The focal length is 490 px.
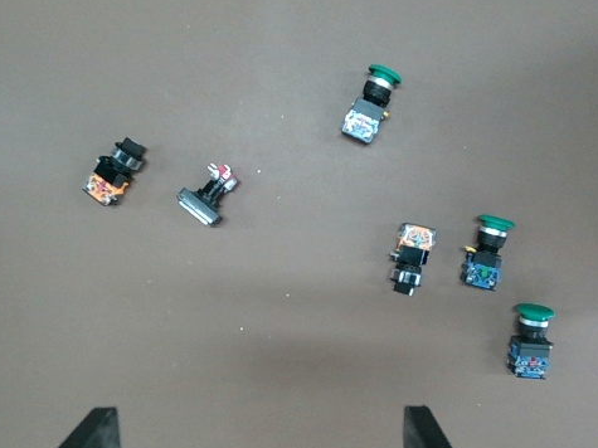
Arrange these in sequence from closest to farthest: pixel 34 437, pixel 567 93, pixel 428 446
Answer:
pixel 428 446, pixel 567 93, pixel 34 437

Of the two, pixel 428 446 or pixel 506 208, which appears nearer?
pixel 428 446

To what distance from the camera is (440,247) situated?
54.8cm

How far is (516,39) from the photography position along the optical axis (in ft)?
1.753

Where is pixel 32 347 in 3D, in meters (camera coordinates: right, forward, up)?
(-0.322, 0.575, -0.150)

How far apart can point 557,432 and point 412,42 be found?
0.473 m

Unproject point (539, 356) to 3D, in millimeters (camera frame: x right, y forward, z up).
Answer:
(261, 523, -145)

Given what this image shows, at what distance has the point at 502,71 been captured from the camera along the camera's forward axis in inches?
21.13

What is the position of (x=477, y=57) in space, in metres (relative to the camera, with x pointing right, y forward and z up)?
(0.194, 0.537, 0.181)

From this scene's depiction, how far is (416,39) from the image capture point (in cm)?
53.9

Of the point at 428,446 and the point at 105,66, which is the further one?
the point at 105,66

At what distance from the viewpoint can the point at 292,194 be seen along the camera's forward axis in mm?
552

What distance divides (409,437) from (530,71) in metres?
0.506

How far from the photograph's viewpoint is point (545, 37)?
53.3 cm

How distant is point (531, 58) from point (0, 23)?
595mm

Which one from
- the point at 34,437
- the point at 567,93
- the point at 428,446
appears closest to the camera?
the point at 428,446

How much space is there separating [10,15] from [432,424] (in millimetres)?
631

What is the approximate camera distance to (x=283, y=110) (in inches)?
21.60

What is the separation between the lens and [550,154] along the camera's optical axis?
53.8 cm

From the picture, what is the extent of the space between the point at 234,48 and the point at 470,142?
280 millimetres

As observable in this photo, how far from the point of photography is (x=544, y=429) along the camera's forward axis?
0.552 meters

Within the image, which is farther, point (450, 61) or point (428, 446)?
point (450, 61)

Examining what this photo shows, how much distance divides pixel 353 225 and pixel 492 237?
0.491ft
